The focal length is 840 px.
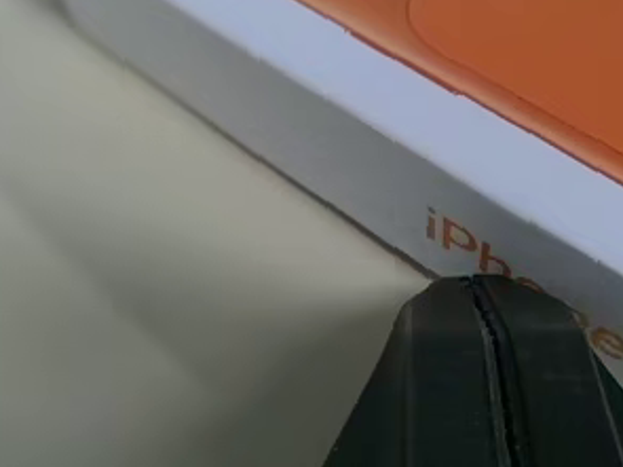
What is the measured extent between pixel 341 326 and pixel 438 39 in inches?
1.49

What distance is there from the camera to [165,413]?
10.0 cm

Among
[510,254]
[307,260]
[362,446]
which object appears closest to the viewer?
[362,446]

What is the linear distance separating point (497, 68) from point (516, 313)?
0.100ft

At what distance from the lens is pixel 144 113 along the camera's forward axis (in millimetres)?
128

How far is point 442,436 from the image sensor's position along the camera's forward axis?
0.206 ft

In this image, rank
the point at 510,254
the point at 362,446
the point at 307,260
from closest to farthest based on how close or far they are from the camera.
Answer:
the point at 362,446
the point at 510,254
the point at 307,260

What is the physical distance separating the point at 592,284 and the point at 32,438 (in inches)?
2.55

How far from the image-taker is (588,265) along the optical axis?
0.079 metres

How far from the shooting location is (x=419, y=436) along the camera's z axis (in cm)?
6.3

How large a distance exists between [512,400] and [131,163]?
0.073m

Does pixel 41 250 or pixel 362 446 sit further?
pixel 41 250

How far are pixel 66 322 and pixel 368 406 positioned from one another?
0.167ft

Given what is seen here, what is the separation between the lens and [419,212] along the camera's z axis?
9.4 cm

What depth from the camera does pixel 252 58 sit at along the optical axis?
0.317ft

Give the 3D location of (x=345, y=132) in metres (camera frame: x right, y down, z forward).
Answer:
(0.004, -0.011, 0.093)

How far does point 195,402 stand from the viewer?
10.1 cm

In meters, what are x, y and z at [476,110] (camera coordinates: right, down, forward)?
(0.018, -0.013, 0.089)

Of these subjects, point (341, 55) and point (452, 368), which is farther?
point (341, 55)

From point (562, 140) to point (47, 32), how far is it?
8.9 centimetres

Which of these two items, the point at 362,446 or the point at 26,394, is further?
the point at 26,394

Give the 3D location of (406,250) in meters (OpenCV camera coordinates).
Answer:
(0.012, 0.002, 0.105)

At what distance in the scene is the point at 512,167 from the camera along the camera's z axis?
8.4cm
